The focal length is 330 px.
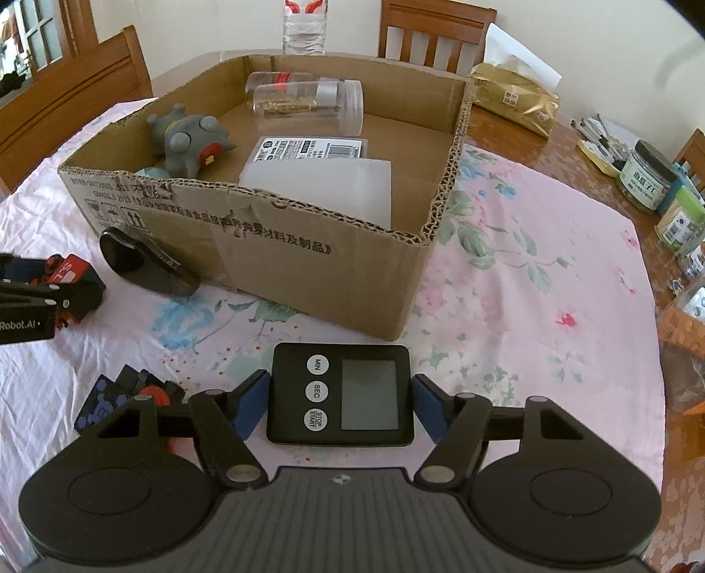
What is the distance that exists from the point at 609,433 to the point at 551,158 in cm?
32.2

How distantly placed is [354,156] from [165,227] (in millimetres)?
135

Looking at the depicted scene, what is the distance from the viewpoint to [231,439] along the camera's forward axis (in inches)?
2.71

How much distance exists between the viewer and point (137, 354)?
0.164 m

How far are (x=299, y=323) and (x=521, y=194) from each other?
9.02 inches

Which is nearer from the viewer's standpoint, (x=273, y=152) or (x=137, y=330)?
(x=137, y=330)

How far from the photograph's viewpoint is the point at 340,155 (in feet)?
0.710

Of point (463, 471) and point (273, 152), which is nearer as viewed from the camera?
point (463, 471)

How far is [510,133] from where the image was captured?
0.333 m

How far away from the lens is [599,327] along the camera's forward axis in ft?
0.599

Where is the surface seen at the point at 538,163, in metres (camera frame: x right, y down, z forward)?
(0.221, -0.158, 0.299)

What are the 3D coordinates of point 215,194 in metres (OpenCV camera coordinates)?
(-0.052, -0.044, 0.121)

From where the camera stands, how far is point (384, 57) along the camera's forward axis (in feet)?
2.950

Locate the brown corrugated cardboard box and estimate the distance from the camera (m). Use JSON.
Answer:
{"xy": [281, 251], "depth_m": 0.136}

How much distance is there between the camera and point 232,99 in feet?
0.975

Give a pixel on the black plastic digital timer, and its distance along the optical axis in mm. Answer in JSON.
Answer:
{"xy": [339, 392], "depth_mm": 138}

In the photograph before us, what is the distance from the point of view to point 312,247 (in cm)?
12.7

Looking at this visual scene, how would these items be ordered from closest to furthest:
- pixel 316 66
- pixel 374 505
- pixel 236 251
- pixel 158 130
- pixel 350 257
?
pixel 374 505 < pixel 350 257 < pixel 236 251 < pixel 158 130 < pixel 316 66

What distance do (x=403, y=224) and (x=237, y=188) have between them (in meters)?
0.118
